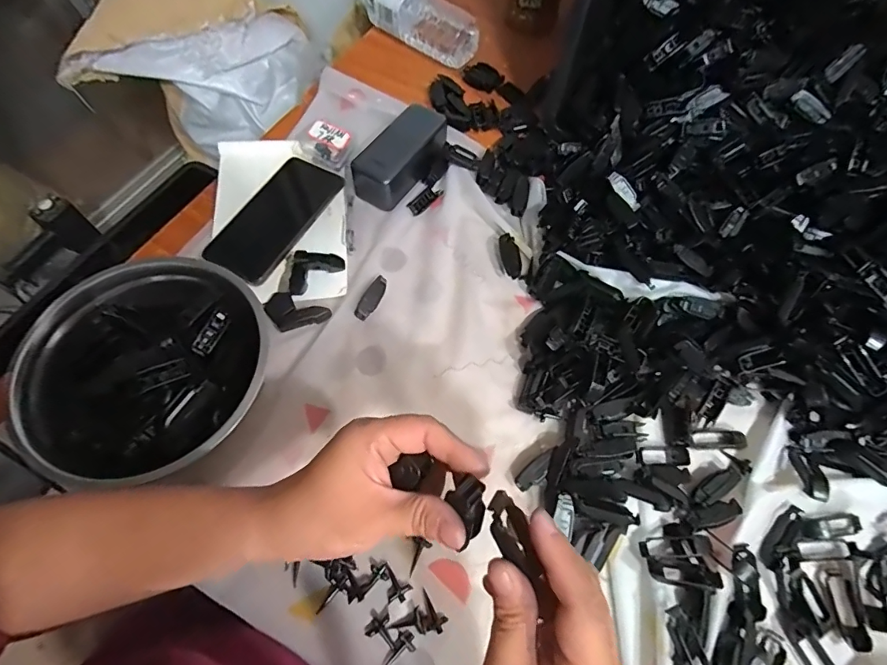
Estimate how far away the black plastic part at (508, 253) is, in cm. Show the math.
Edges: (506, 233), (513, 279)
Actual size ≈ 5.2 cm
Apparent size = √((513 - 506)² + (279 - 233)²) = 47 px
Focal length ≈ 450 px
Distance from the camera = focal length · actual size / apparent size = 450 · 5.2 / 47 = 49.8 cm
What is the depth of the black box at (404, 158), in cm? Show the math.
Edges: (443, 115), (360, 198)
Actual size ≈ 14.1 cm
Apparent size = √((443 - 360)² + (198 - 115)²) = 117 px
Distance from the camera = focal length · actual size / apparent size = 450 · 14.1 / 117 = 54.2 cm
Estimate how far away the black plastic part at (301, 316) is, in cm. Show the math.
Edges: (272, 322), (329, 308)
Actual size ≈ 6.0 cm
Apparent size = √((329 - 272)² + (322 - 308)²) = 59 px
Distance from the camera = focal length · actual size / apparent size = 450 · 6.0 / 59 = 45.8 cm
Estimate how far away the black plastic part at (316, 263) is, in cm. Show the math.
Edges: (291, 269), (345, 269)
Actual size ≈ 5.9 cm
Apparent size = 345 - 291 = 54 px
Distance from the camera = focal length · actual size / apparent size = 450 · 5.9 / 54 = 49.2 cm
